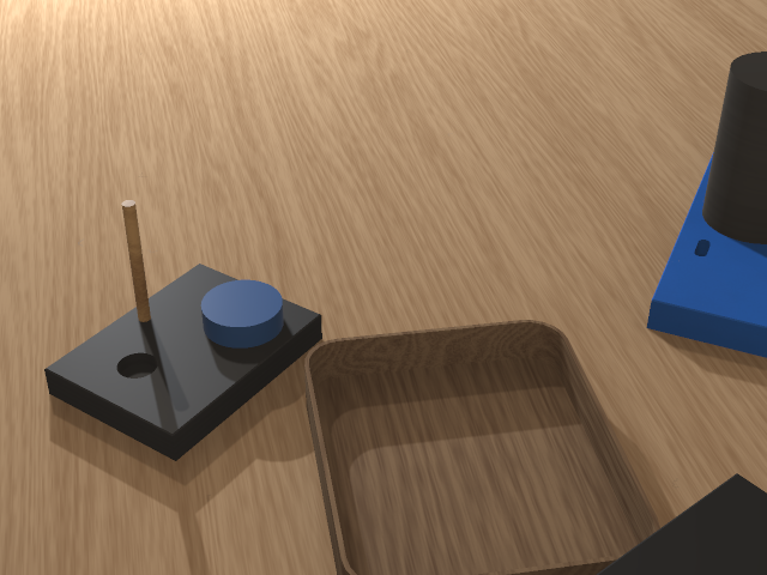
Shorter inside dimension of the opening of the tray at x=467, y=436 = 9.2 cm
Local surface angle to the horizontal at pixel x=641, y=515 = 90 deg
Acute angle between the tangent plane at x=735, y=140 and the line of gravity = 0 deg
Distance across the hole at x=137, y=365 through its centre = 1.5 cm
